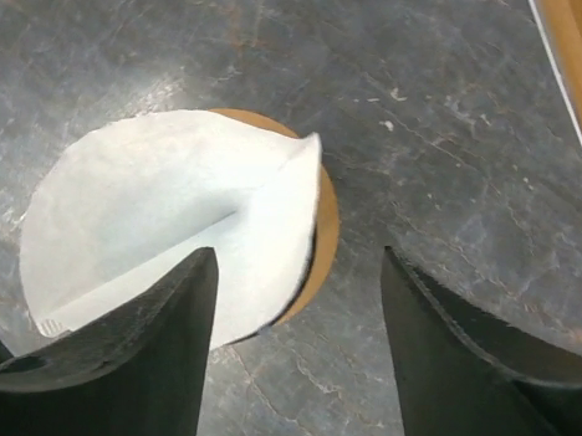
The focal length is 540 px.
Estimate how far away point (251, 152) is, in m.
0.19
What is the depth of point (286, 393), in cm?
43.3
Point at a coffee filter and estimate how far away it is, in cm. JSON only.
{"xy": [153, 209], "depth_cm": 19.6}
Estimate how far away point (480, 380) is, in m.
0.07
